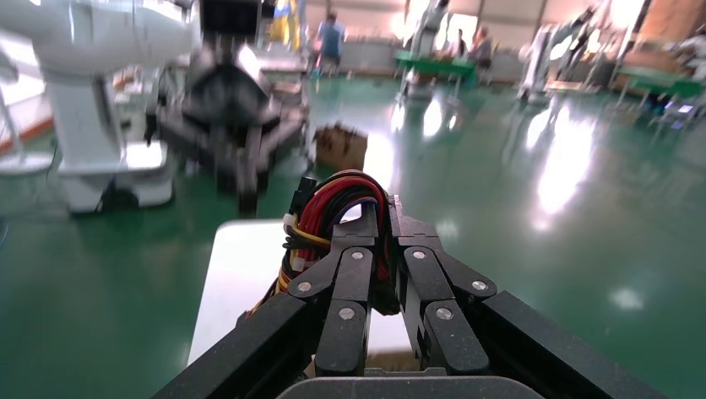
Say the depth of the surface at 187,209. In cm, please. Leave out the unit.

258

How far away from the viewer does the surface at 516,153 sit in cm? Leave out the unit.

428

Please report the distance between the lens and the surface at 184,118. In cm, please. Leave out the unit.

30

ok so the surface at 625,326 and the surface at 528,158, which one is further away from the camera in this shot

surface at 528,158

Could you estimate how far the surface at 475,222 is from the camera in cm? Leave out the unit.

281

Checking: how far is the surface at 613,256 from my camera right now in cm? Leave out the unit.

259

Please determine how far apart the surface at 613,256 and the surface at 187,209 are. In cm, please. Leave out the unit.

304

